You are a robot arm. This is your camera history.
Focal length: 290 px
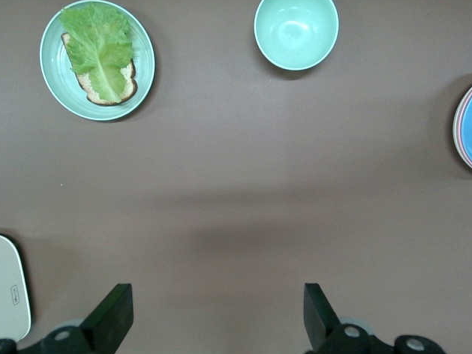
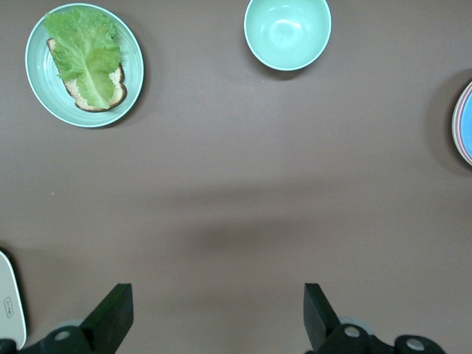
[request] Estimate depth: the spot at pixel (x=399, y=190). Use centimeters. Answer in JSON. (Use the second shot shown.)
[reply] {"answer_cm": 53.5}
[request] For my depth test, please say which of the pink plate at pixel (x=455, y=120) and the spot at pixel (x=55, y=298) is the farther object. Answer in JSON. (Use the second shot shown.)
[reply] {"answer": "spot at pixel (x=55, y=298)"}
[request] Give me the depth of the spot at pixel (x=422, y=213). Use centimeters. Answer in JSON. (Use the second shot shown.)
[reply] {"answer_cm": 54.1}
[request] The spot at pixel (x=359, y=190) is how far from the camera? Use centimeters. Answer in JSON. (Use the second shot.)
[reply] {"answer_cm": 53.6}
